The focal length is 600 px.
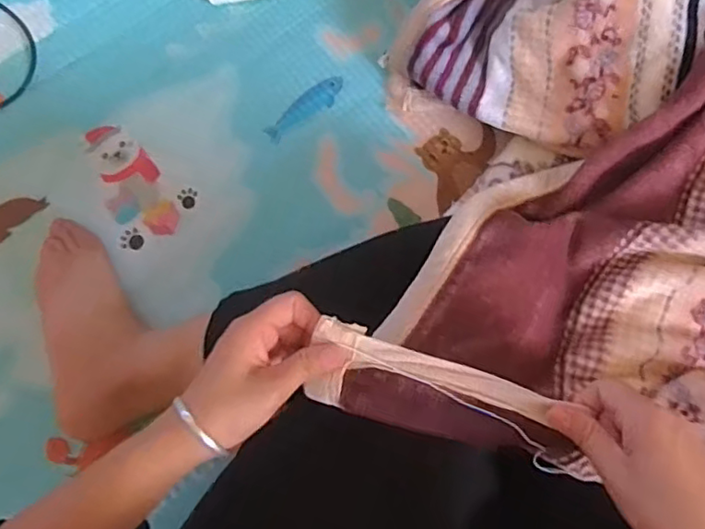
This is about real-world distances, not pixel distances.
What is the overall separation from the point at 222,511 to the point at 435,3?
1.688 feet

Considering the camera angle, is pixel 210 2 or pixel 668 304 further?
pixel 210 2

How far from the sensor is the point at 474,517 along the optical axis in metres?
0.469

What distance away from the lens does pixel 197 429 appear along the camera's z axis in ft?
1.273

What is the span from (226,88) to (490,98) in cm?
31.6

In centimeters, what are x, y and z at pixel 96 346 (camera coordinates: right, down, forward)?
(-23.5, 7.1, 60.5)

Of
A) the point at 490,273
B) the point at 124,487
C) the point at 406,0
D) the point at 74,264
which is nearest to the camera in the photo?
the point at 124,487

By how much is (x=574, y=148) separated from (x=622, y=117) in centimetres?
6.0

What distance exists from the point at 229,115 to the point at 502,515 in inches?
19.89

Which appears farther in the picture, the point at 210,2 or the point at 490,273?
the point at 210,2

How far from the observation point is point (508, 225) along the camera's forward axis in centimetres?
51.3

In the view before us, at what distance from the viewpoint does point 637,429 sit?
0.356 m

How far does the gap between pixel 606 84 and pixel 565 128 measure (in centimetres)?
5.8

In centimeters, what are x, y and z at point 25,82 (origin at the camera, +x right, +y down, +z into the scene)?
(-38.1, -21.8, 73.1)

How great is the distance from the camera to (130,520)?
0.391 metres

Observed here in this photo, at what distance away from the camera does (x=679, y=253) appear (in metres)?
0.514

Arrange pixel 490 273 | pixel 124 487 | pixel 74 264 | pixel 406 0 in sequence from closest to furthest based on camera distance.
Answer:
pixel 124 487, pixel 490 273, pixel 74 264, pixel 406 0

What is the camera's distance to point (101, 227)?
0.700m

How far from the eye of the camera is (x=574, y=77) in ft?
1.839

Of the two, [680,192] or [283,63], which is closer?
[680,192]

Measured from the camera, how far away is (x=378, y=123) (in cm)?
68.3

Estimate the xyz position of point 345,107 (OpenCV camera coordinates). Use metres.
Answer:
(-0.006, -0.186, 0.692)

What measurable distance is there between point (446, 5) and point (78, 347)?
1.632ft
